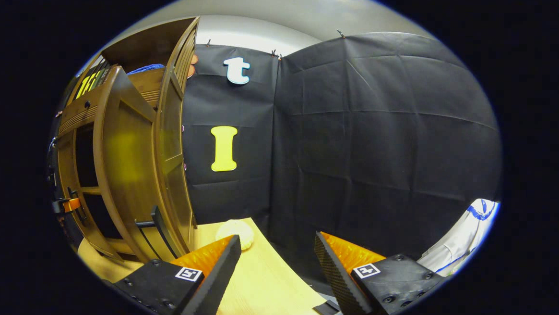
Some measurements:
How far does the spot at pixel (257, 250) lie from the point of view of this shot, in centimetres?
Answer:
51.4 cm
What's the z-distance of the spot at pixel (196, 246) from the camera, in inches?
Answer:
19.6 in
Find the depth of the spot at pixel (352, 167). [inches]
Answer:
25.9 in
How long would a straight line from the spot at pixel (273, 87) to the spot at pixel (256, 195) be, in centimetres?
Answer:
94.9 cm
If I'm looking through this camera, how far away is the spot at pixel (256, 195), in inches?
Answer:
43.5 in
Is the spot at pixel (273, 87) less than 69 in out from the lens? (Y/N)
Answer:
Y
